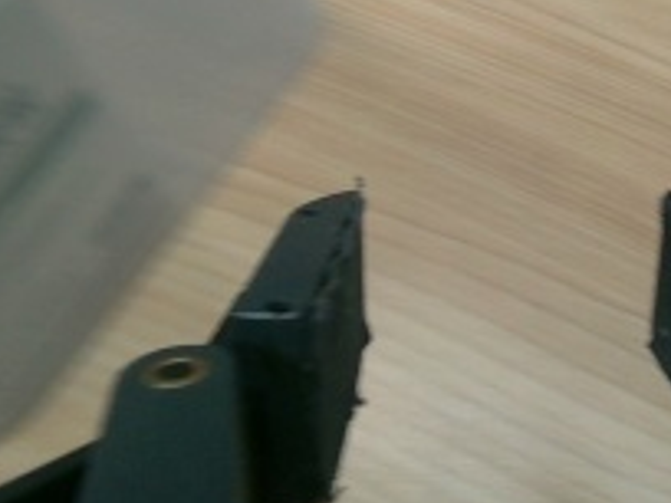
- Estimate the real-world distance between pixel (652, 159) and pixel (31, 189). Measure in inches. A rough figure will do.
= 6
- Who is nearer to the camera, pixel (652, 159) or pixel (31, 189)?
= pixel (31, 189)
- What's the z-distance of pixel (600, 452) from the camera in inches? A rough figure will do.
= 6
- Pixel (110, 369) is how far from the camera in inches? A rough figure will do.
= 7
- What's the range from the camera to pixel (80, 175) in inches? A rough figure will do.
= 7
- Please tell me the depth of pixel (110, 14) as seen from the camera. Measure in inches. A rough figure will do.
= 6
